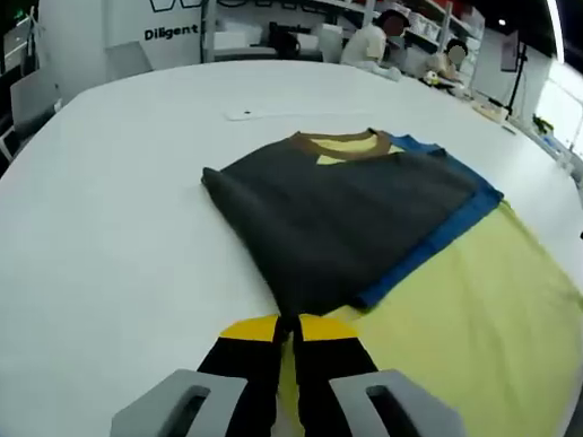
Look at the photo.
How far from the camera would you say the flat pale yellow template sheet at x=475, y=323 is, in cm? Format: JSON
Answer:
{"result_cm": 12.4}
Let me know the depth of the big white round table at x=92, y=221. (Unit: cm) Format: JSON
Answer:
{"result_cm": 15.4}
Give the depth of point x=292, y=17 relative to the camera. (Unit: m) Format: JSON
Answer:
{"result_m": 1.946}
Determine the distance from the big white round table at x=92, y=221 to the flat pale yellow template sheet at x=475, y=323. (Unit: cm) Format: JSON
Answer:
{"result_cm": 31.4}
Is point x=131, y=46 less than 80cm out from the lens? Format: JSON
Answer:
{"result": false}
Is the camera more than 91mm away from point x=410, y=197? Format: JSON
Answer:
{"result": true}
